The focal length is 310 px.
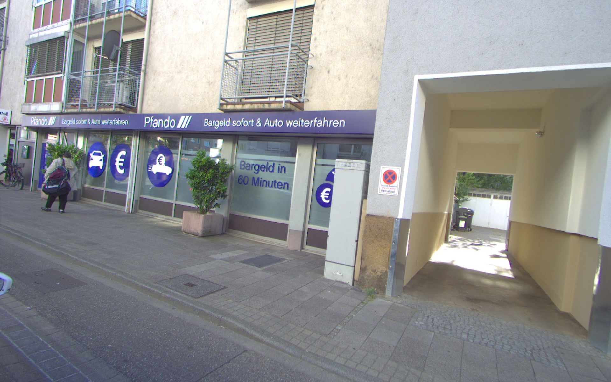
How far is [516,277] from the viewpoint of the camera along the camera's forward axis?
7.26 metres

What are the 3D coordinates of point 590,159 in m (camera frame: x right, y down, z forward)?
(4.26, -0.57, 4.72)

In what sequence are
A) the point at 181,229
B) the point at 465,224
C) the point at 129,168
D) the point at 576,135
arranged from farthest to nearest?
1. the point at 465,224
2. the point at 129,168
3. the point at 181,229
4. the point at 576,135

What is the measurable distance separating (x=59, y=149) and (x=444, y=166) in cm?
1231

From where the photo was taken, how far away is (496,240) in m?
16.9

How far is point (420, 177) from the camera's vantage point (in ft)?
17.5

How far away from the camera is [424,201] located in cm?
629

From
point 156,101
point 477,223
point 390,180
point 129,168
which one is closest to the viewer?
point 390,180

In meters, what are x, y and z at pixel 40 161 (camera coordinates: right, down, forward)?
(-10.83, -1.50, 12.77)

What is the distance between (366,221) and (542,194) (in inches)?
199

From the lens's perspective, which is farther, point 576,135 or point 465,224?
point 465,224

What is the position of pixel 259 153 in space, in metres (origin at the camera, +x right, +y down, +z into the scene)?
(-1.33, -1.25, 8.81)

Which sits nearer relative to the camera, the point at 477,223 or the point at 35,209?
the point at 35,209

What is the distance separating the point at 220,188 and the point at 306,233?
7.25ft

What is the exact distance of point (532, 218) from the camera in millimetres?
8047

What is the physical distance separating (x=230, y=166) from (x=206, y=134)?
1.23m

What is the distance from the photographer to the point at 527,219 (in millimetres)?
8762

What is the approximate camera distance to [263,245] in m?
7.15

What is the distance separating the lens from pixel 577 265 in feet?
16.1

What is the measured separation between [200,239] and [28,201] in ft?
23.7

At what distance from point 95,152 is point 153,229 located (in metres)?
5.44

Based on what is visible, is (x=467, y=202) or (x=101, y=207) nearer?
(x=101, y=207)

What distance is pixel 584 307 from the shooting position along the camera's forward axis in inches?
174
